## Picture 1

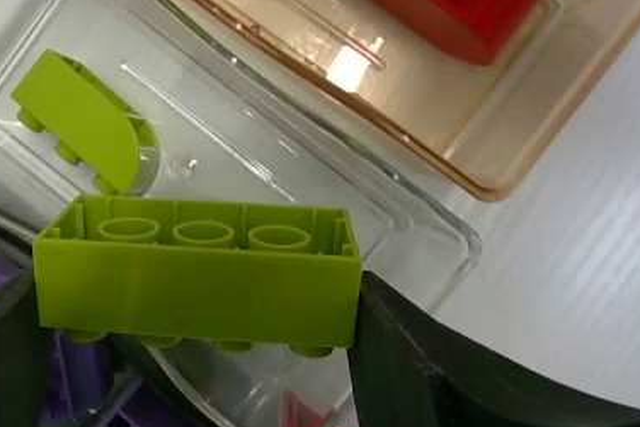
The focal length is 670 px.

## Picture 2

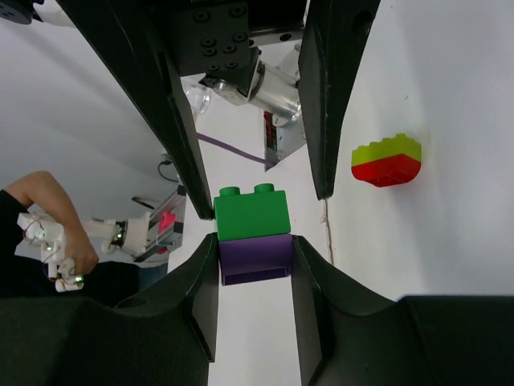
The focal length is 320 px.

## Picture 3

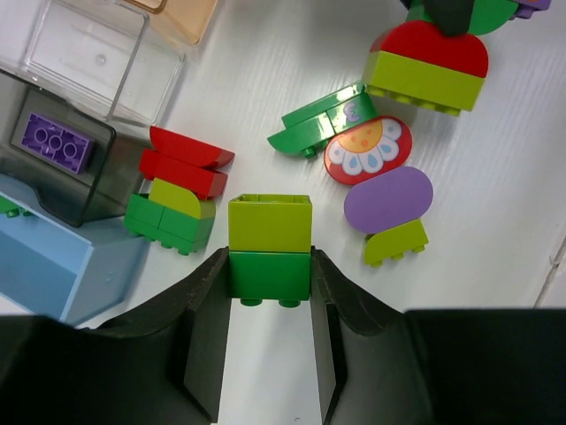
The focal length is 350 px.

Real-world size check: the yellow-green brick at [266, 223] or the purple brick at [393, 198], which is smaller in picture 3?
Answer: the yellow-green brick
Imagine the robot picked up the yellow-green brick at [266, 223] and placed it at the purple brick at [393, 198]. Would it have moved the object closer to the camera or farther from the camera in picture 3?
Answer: farther
